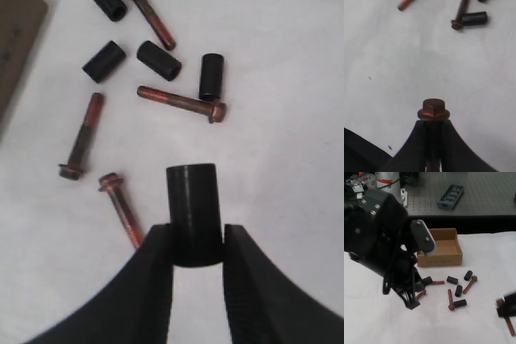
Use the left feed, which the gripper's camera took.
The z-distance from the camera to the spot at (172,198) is 120 millimeters.
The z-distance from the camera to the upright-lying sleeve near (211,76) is 271 millimeters.
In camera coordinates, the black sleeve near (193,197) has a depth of 116 millimeters.
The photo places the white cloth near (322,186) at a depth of 263 millimeters.
